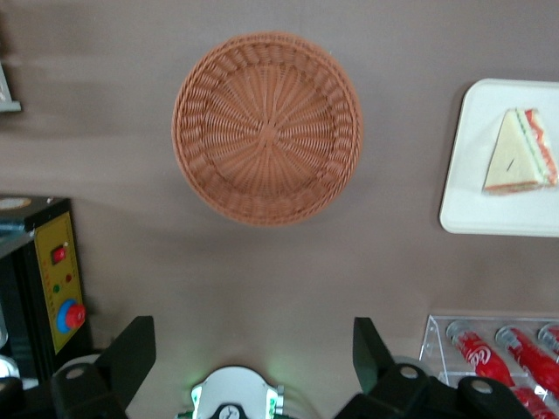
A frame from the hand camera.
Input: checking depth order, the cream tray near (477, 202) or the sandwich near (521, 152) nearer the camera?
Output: Checking the cream tray near (477, 202) against the sandwich near (521, 152), the one with less depth is the sandwich.
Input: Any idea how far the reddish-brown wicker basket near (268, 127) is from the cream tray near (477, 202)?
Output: A string stretched from the reddish-brown wicker basket near (268, 127) to the cream tray near (477, 202) would measure 40.1 cm.
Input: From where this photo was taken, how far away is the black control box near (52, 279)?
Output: The black control box near (52, 279) appears at a camera distance of 55.2 cm.
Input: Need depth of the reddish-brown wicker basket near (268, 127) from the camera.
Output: The camera sees the reddish-brown wicker basket near (268, 127) at a depth of 55.6 cm.
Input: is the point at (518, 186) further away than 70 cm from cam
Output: no
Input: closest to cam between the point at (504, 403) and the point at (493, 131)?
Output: Of the point at (493, 131) and the point at (504, 403), the one nearer the lens is the point at (504, 403).
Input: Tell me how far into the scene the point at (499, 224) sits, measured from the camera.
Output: From the viewpoint of this photo, the point at (499, 224) is 62.8 cm away.
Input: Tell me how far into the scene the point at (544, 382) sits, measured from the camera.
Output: In camera coordinates, the point at (544, 382) has a depth of 59.4 cm.
